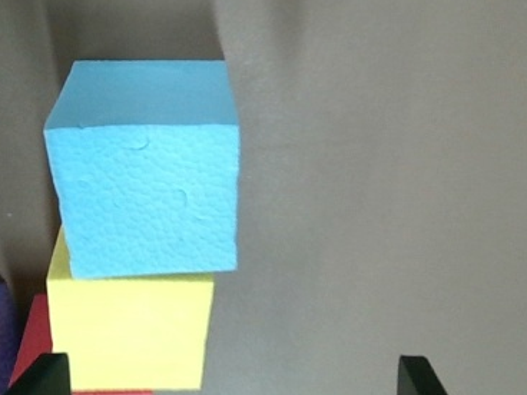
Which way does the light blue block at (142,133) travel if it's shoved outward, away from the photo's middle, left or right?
left

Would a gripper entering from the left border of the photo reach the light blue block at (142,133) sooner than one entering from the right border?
yes

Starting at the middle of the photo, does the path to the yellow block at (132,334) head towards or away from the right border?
away from

